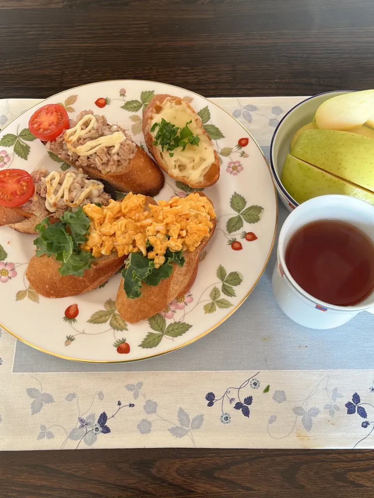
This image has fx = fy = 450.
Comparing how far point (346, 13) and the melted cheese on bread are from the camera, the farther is point (346, 13).
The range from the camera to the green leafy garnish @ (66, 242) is 37.8 cm.
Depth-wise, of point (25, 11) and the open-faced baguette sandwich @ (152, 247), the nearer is the open-faced baguette sandwich @ (152, 247).
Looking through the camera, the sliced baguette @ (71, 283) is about 38.7 cm away.
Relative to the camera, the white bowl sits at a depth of 41.1 cm.
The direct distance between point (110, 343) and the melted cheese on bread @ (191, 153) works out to 19.3 cm.
